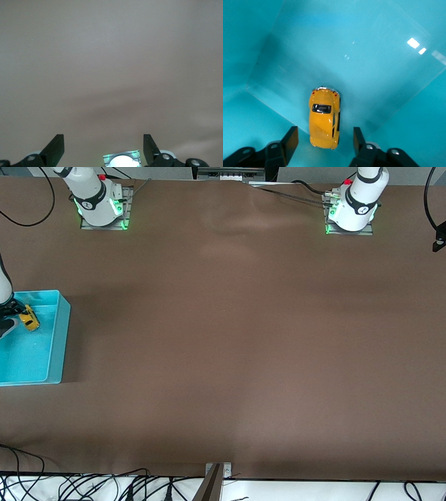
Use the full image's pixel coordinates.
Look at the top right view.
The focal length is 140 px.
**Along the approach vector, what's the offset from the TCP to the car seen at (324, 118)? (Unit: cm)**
Roughly 3.1 centimetres.

